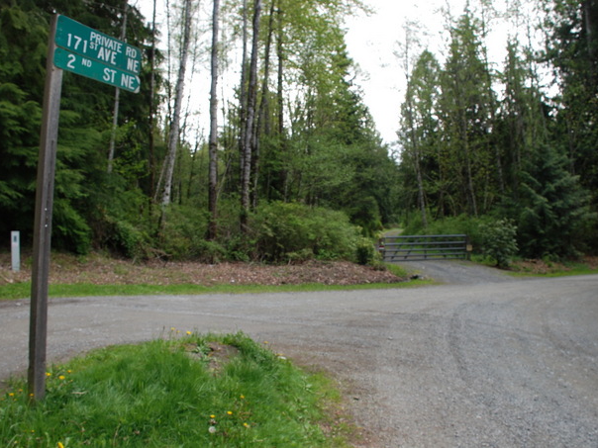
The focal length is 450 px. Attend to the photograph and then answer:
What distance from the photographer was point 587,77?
88.7ft

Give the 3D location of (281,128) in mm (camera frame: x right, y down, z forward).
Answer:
(-887, -4963, 23280)

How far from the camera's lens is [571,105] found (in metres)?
26.5

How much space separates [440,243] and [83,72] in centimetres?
2075

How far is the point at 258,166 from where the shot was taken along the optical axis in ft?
73.9

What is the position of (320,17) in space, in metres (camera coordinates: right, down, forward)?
(0.98, -9.48, 20.59)

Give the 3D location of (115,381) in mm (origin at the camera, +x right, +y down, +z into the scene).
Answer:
(-1531, 1313, 3796)

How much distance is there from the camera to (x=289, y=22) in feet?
67.6

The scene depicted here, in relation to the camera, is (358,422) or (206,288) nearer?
(358,422)

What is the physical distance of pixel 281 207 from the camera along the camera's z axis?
700 inches

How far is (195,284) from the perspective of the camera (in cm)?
1240

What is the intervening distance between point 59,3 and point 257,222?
10029 mm

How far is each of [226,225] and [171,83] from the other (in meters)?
15.2

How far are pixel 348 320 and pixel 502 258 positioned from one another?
1401 centimetres

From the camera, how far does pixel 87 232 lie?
1425 cm

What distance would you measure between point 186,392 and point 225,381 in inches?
17.8

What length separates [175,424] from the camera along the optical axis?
3309mm

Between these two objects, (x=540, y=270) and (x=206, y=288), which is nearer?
(x=206, y=288)

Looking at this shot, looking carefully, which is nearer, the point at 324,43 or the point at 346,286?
the point at 346,286

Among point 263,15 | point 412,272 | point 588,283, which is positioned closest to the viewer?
point 588,283

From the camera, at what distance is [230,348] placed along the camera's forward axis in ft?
17.2

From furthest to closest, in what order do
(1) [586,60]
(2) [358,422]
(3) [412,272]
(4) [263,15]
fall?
(1) [586,60] > (4) [263,15] > (3) [412,272] > (2) [358,422]

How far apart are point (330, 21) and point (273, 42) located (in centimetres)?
286
